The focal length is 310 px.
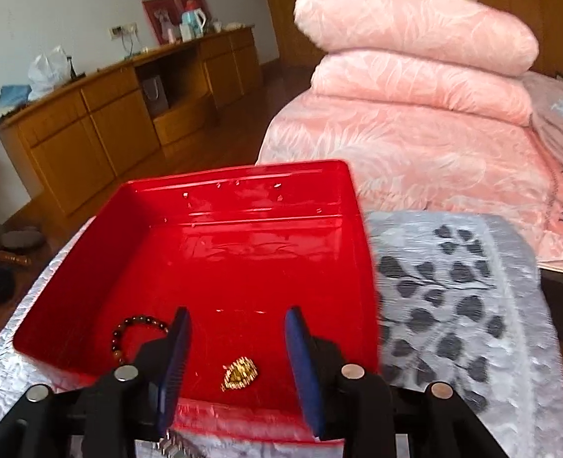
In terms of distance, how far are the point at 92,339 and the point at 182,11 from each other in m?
2.897

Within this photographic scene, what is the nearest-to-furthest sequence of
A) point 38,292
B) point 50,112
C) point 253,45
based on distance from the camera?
point 38,292, point 50,112, point 253,45

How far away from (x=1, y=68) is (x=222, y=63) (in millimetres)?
1644

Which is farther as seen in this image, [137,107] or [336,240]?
[137,107]

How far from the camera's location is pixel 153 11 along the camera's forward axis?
189.2cm

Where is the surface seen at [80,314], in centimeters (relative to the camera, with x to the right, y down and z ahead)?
(-18.3, 7.9, 23.1)

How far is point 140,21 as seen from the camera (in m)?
1.818

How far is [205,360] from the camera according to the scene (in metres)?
0.212

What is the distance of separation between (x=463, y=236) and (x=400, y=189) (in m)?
0.349

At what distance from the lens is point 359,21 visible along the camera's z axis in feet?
2.030

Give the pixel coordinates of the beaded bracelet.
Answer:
[134, 335]

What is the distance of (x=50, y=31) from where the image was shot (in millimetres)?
1220

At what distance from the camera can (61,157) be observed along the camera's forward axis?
120.2 centimetres

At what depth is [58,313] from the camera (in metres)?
0.204

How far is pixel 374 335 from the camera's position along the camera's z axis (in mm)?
145

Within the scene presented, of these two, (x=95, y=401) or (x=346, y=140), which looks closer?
(x=95, y=401)

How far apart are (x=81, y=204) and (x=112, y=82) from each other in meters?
0.705

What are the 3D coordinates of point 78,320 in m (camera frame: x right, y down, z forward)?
(-0.184, 0.085, 0.228)
